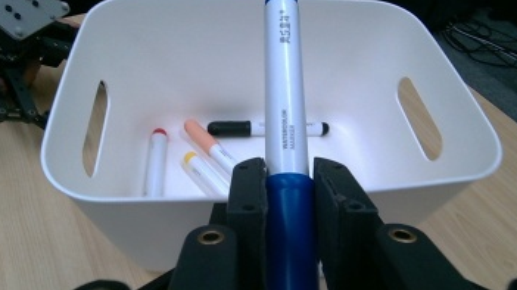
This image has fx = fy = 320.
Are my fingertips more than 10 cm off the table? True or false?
true

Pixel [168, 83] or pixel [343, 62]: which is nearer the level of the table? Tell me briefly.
Pixel [168, 83] is lower.

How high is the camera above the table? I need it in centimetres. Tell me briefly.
It's 28.6 cm up.

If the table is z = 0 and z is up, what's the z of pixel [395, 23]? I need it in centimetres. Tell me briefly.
Its height is 13.6 cm.

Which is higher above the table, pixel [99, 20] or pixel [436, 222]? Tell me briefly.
Pixel [99, 20] is higher.

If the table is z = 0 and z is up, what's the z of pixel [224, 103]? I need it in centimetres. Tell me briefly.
It's 3.2 cm up.

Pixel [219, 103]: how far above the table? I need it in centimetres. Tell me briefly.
It's 3.2 cm up.

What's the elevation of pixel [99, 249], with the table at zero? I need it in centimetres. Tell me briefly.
It's 0.0 cm up.

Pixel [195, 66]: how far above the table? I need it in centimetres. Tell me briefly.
Its height is 7.9 cm.

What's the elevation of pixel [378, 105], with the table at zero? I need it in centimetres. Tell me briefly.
It's 6.7 cm up.

